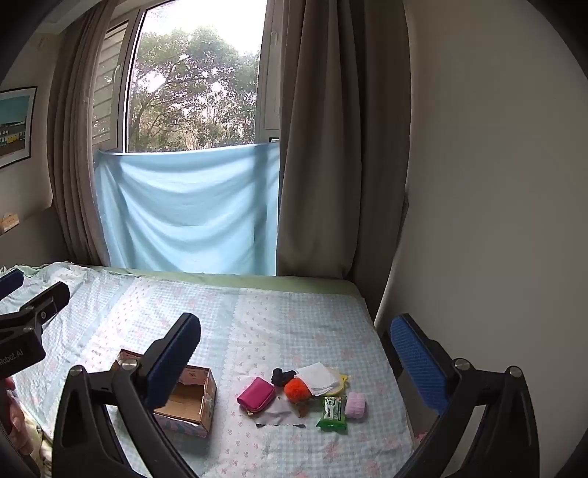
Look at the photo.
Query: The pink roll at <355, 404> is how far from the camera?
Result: It's about 0.488m away.
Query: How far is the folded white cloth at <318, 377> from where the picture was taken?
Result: About 0.589m from the camera.
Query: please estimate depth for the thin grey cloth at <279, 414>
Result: Looks like 0.495m.
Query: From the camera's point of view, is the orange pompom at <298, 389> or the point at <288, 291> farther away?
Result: The point at <288, 291> lies farther out.
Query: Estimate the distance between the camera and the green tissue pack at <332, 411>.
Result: 0.479m from the camera.
